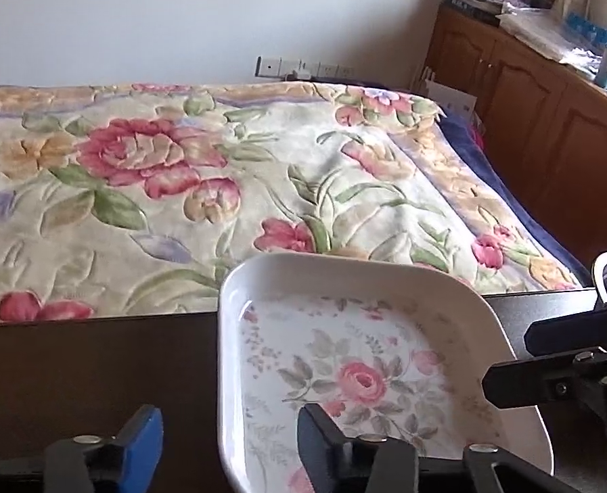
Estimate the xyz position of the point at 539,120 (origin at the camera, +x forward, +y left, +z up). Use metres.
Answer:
(1.582, -0.826, 0.451)

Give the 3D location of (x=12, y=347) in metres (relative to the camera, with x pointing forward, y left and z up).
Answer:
(0.195, 0.129, -0.043)

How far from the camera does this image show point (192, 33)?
5.650 ft

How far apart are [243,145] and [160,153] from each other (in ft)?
0.556

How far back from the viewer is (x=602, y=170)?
4.461 feet

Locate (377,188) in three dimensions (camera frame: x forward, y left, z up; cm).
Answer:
(93.0, -13.8, 10.9)

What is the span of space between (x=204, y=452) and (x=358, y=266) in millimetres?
128

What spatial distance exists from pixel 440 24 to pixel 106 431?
2196 mm

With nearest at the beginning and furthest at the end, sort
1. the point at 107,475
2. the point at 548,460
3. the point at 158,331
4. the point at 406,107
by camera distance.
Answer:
the point at 107,475, the point at 548,460, the point at 158,331, the point at 406,107

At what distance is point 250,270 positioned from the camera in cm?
24.3

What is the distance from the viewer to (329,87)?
1.246 metres

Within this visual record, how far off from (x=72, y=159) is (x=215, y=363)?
0.699 metres

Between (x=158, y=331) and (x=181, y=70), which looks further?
(x=181, y=70)

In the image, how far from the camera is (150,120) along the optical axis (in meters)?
0.950

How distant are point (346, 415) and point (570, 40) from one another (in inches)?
72.83

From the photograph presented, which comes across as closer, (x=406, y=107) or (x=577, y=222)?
(x=406, y=107)

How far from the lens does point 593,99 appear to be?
1.365 metres

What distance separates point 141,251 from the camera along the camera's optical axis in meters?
0.658

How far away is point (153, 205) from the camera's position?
0.739 meters

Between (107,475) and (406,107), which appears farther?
(406,107)

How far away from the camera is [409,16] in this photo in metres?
1.956

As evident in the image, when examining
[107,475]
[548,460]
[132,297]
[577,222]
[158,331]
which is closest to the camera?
[107,475]

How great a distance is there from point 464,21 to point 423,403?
200.3 centimetres
